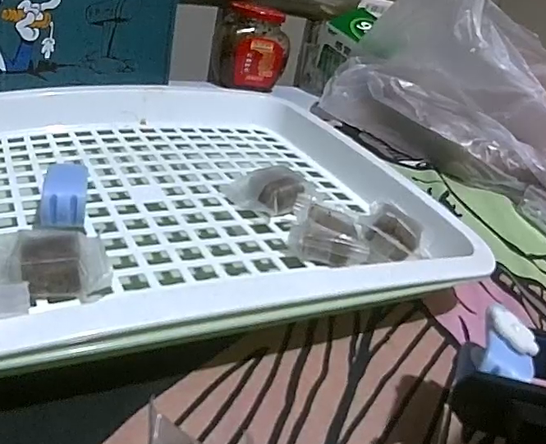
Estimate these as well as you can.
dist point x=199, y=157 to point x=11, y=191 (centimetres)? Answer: Close to 12.6 cm.
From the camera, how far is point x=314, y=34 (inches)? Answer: It's about 26.2 in away.
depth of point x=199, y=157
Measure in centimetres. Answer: That's 33.1 cm.
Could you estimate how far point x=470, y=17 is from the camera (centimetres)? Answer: It's about 41.9 cm away.
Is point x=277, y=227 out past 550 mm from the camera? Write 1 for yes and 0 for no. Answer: 0
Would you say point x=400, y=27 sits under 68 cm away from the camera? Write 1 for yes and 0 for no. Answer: 1
